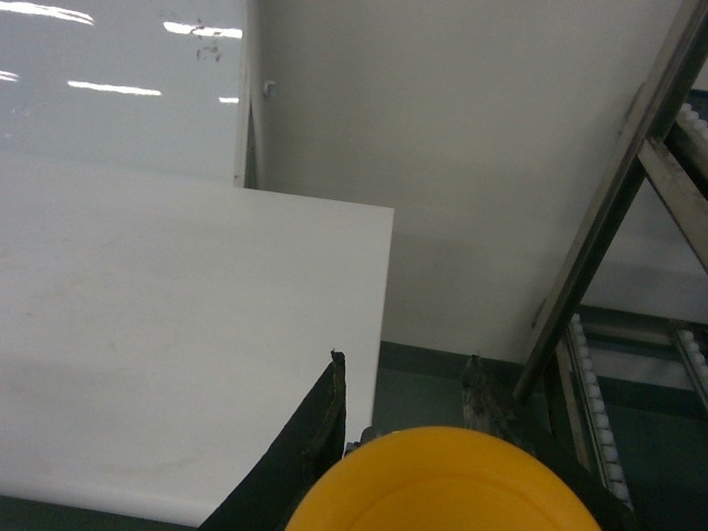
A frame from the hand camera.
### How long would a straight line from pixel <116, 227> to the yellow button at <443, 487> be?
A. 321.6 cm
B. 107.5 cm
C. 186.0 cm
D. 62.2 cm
D

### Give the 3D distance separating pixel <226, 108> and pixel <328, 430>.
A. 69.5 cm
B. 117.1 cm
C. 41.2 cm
A

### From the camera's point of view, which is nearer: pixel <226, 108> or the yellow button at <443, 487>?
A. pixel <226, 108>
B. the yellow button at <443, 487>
B

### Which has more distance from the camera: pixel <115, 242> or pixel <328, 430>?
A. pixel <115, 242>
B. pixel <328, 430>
A

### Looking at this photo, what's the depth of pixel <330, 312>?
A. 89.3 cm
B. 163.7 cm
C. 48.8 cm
C

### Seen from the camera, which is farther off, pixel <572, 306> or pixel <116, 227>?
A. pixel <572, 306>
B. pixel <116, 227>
A

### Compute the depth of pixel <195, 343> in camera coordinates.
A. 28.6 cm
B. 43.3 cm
B

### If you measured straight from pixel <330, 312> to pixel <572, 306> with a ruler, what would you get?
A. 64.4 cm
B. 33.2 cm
A

